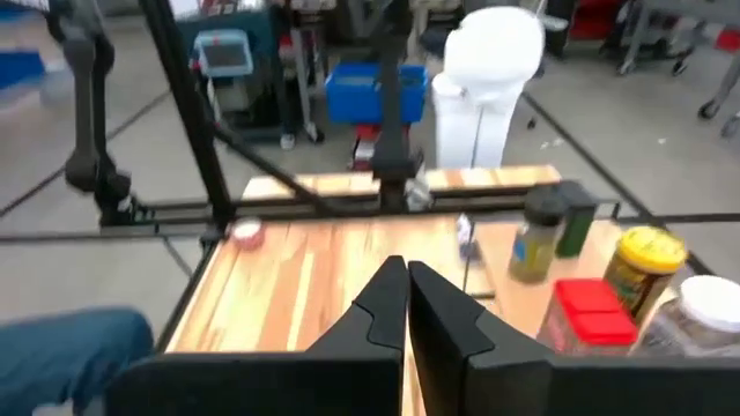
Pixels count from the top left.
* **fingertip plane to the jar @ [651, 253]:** 19.1 centimetres
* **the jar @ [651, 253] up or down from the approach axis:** down
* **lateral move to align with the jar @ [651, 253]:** right: 22.9 centimetres
